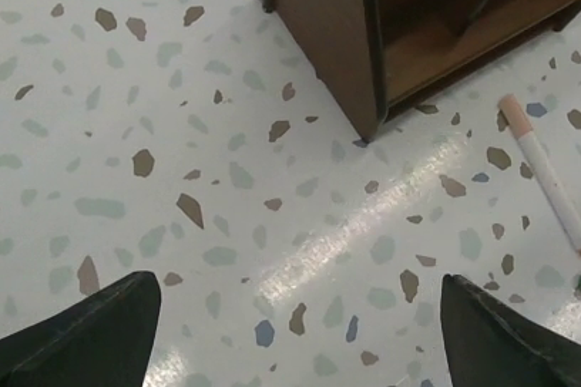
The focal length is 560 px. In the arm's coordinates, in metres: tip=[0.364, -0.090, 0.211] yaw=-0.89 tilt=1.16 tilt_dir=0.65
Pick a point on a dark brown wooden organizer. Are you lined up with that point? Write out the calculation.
Dark brown wooden organizer: pixel (373, 17)
Going straight down, the gripper lands at: (287, 337)
Offset right in the image ≈ 0.039 m
Offset up in the image ≈ 0.153 m
Image right, in the arm's axes = (cos(yaw), sin(yaw)) = (cos(-0.89), sin(-0.89)) = (0.629, -0.777)
Image up, in the arm's axes = (-sin(yaw), cos(yaw)) = (0.777, 0.629)
Move = offset right × image right + offset up × image up = 0.039 × (0.629, -0.777) + 0.153 × (0.777, 0.629) = (0.143, 0.066) m
Goal = tip + move = (0.364, -0.090) + (0.143, 0.066) = (0.507, -0.024) m
Distance to move = √(0.143² + 0.066²) = 0.157 m
Lined up (within 0.02 m)? 0.157 ≥ 0.02, so no
